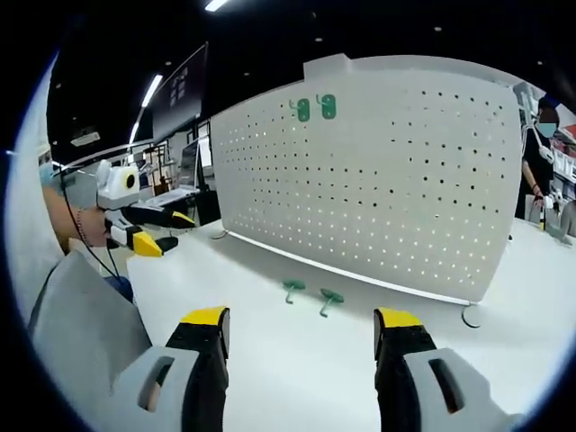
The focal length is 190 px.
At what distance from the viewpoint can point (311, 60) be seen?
2232 mm

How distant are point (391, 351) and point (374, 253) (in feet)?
0.909

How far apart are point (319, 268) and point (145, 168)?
4957mm

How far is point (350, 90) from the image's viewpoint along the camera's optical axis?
24.2 cm

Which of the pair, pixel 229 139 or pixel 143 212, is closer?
pixel 143 212

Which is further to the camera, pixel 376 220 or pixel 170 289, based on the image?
pixel 170 289

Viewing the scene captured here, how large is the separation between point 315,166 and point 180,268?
400mm

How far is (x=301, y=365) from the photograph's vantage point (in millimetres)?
191

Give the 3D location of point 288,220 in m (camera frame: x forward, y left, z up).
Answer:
(0.414, 0.022, 0.001)

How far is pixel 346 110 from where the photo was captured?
0.260 meters

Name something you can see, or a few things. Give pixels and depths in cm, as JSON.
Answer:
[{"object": "pegboard", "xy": [387, 171], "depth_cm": 25.9}]

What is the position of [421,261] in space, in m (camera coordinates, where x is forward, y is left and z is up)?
(0.265, -0.205, -0.067)

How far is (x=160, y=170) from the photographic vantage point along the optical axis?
3498 millimetres

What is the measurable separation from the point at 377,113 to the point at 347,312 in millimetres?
313

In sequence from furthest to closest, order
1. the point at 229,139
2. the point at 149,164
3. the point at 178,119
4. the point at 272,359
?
the point at 149,164 > the point at 178,119 > the point at 229,139 > the point at 272,359

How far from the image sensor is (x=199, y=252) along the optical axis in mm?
483

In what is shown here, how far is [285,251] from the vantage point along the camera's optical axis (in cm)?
45.2

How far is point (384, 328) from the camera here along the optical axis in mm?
74
